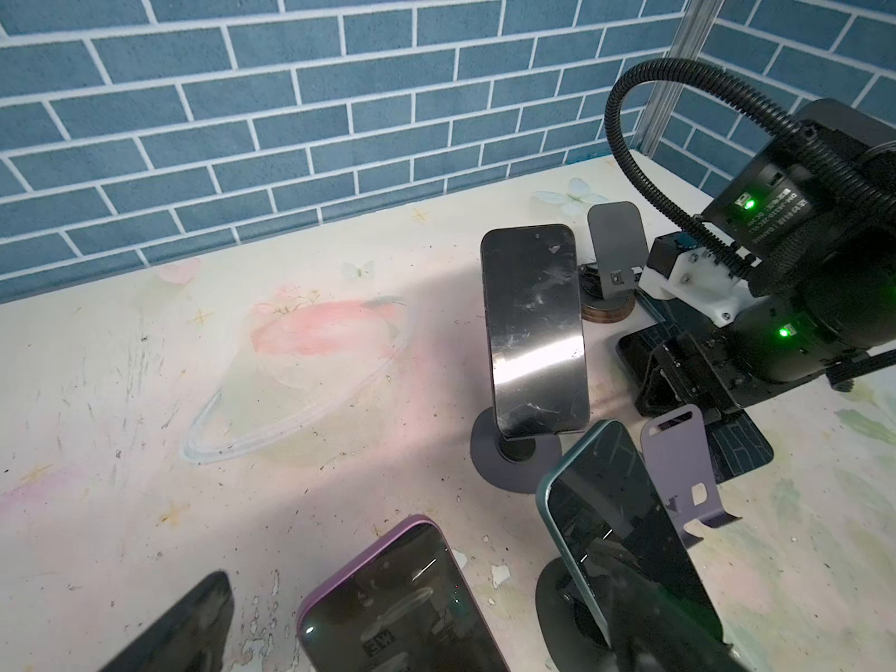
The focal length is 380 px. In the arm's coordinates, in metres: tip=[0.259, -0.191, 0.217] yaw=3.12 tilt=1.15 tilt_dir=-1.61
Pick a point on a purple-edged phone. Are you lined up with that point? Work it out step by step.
Purple-edged phone: pixel (393, 617)
Where the gripper would land if it went straight down: (404, 634)
Error right in the image ≈ -0.005 m
Error up in the image ≈ 0.006 m
Image right, in the arm's axes = (cos(yaw), sin(yaw)) = (cos(3.12), sin(3.12)) = (-1.000, 0.022)
Image up, in the arm's axes = (-sin(yaw), cos(yaw)) = (-0.022, -1.000)
Move = error right × image right + error up × image up = -0.005 × (-1.000, 0.022) + 0.006 × (-0.022, -1.000) = (0.005, -0.006) m
Target = tip + move = (0.259, -0.191) + (0.005, -0.006) = (0.264, -0.197) m
Length of the move = √(0.005² + (-0.006)²) = 0.008 m
Lined up (within 0.02 m)? 0.008 < 0.02, so yes
